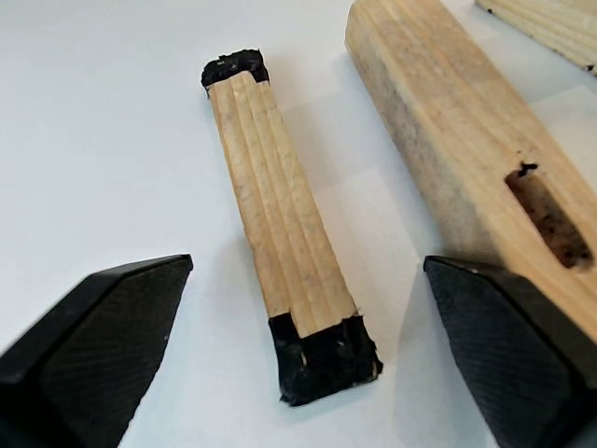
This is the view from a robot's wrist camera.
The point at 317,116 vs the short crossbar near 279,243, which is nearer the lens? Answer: short crossbar near 279,243
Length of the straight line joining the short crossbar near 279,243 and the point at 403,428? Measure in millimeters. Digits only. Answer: 63
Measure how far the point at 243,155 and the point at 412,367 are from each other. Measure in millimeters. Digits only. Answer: 90
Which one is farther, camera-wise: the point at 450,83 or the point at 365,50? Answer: point at 365,50
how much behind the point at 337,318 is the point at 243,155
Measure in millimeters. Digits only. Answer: 25
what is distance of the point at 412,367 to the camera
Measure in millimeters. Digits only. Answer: 85
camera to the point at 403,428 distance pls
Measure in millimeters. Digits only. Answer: 78
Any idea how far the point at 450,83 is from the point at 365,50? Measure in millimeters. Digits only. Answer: 41
